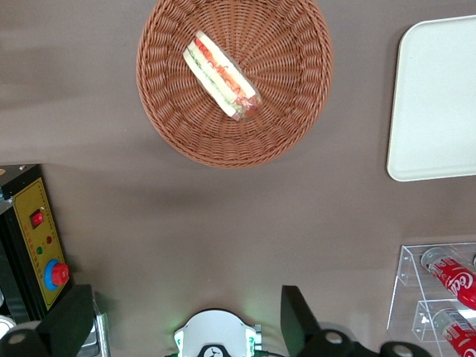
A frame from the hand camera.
Estimate how much forward motion is left before the fingertips draw even with the sandwich. (Unit: inches) Leave out the unit.
12.3
Does the end effector need a leftward or rightward shift to align with the sandwich?
right
